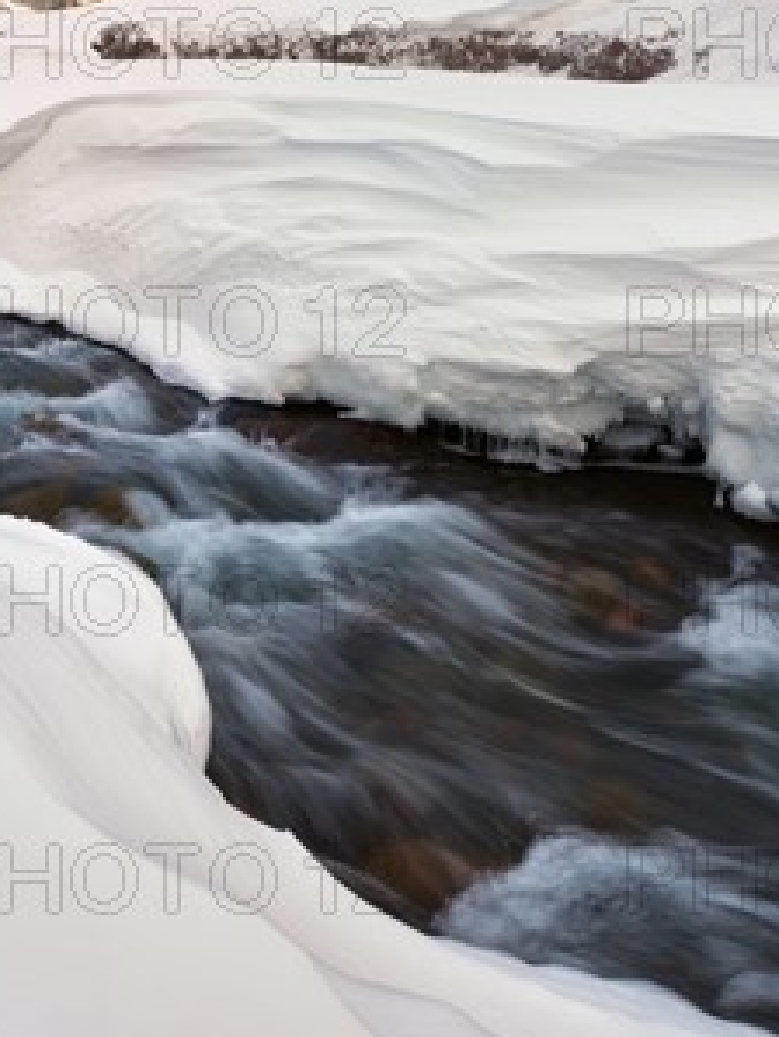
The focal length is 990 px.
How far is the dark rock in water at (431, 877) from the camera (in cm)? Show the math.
Endpoints: (383, 844), (449, 905)
Real size ≈ 29.1 cm
Size in the image = sqrt((449 - 383)^2 + (905 - 844)^2) = 90 px
Distance from the camera = focal length * real size / size in the image = 990 * 29.1 / 90 = 320.1 cm
